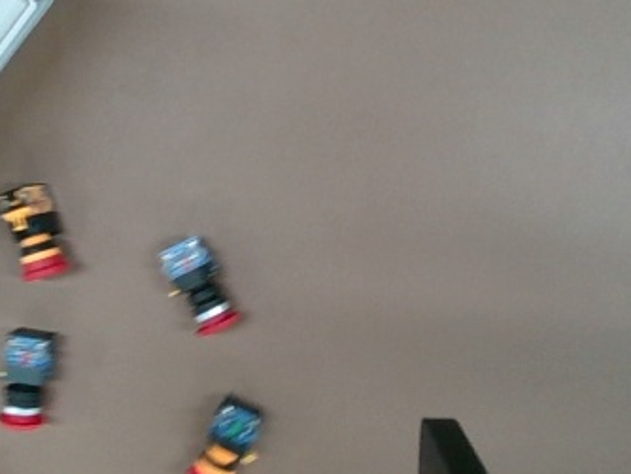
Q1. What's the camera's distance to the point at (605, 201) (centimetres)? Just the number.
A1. 62

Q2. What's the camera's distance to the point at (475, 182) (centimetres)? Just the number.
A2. 61

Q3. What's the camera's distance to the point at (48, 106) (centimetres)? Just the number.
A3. 59

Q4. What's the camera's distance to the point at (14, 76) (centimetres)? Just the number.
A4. 58

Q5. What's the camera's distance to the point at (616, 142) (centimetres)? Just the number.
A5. 62

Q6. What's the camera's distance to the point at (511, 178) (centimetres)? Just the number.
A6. 62

